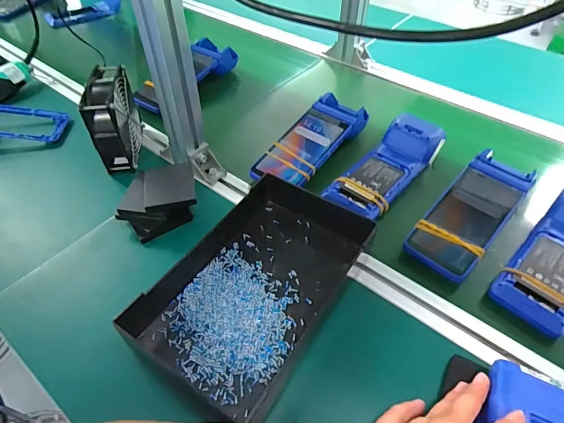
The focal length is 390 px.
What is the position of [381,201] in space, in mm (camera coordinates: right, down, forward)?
(136, -14, 526)

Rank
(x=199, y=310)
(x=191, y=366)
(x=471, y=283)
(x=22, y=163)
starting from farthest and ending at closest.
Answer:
(x=22, y=163)
(x=471, y=283)
(x=199, y=310)
(x=191, y=366)

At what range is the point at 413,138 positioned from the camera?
57.9 centimetres

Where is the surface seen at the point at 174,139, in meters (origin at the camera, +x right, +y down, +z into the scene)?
(-0.153, -0.103, 0.549)

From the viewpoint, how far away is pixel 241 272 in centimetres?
45.5

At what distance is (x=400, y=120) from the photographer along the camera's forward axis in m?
0.604

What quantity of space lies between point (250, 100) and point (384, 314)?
590 mm

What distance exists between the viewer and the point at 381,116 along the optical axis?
0.733 meters

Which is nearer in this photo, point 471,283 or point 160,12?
point 160,12

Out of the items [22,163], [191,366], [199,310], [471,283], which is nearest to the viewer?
[191,366]

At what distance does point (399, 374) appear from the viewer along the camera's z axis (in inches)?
15.47

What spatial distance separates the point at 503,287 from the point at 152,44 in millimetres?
489

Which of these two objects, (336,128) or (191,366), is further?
(336,128)

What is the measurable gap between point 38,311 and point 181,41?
0.349m

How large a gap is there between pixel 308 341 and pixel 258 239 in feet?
0.472

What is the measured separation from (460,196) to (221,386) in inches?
14.64

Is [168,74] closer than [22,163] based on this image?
Yes

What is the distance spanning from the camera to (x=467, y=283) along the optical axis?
0.467 metres

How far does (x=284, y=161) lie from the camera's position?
0.568 meters

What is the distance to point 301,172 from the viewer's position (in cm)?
55.8

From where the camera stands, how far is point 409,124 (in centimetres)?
59.1

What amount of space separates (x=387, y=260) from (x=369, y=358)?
0.435 ft

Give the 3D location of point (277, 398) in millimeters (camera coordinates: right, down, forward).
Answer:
(-5, 178, 365)
